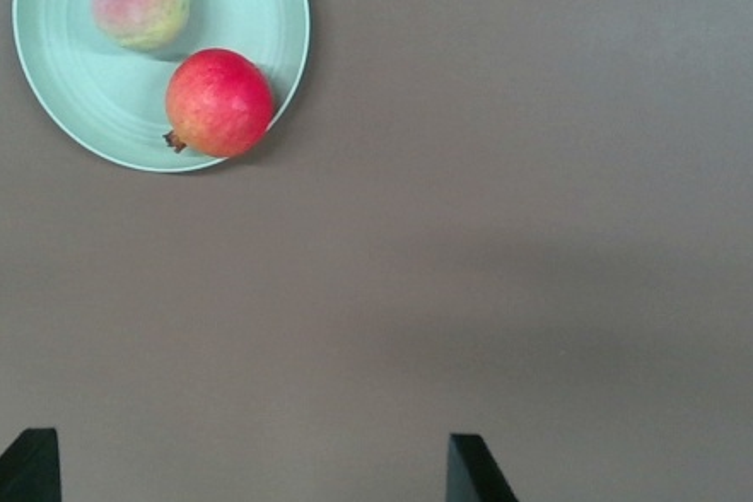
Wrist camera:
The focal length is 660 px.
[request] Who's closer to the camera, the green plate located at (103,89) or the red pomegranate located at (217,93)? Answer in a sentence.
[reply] Weighing the green plate located at (103,89) against the red pomegranate located at (217,93) for camera distance, the nearer is the red pomegranate.
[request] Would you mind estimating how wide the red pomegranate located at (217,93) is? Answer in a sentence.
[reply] Width-wise, the red pomegranate located at (217,93) comes in at 7.6 centimeters.
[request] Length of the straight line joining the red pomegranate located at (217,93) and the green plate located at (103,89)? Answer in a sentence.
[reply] The distance of the red pomegranate located at (217,93) from the green plate located at (103,89) is about 12.4 centimeters.
